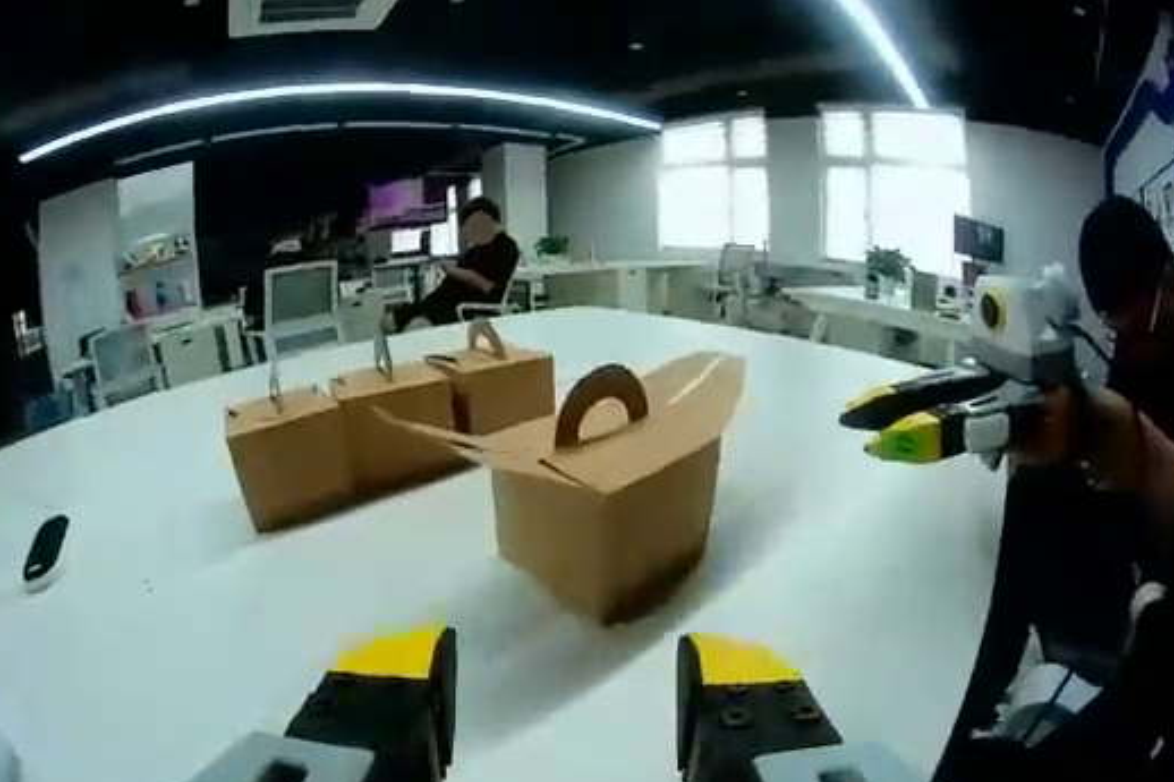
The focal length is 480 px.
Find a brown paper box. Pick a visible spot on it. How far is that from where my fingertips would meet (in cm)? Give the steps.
Where the fingertips would meet: pixel (545, 602), depth ≈ 12.4 cm
Brown paper box: pixel (502, 379), depth ≈ 43.2 cm
Ahead = object depth - fingertip depth = 43.2 - 12.4 = 30.8 cm
Right of the fingertips ≈ -4.5 cm
Down from the fingertips ≈ -8.5 cm
Distance = √(ahead² + right² + down²) = √(30.8² + (-4.5)² + (-8.5)²) = 32.3 cm
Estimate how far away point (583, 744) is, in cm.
16.8
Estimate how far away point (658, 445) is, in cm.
24.8
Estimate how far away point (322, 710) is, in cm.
6.5
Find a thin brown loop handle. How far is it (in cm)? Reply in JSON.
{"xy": [613, 379], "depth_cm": 26.2}
